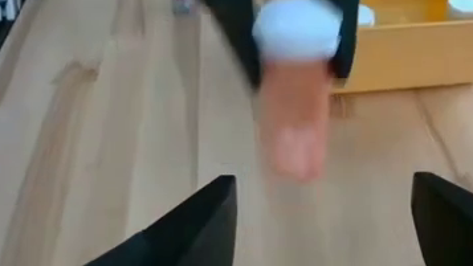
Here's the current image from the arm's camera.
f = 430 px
**Question:** Which way should I jog the tool to line it up with the yellow bin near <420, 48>, left or right?
**Answer:** Right

**Question:** Say the move that gets the fingers lined up with the white cap near <300, 19>.
**Answer:** Left 9 mm and up 40 mm

**Question:** Teleop check — nudging the hand 10 mm forward, would it still be short of the white cap near <300, 19>?
**Answer:** Yes

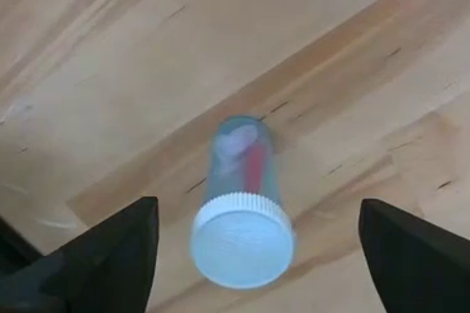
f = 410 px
**Question:** Say the move that gets the fingers lined up with the white cap.
**Answer:** Left 6 mm and down 2 mm

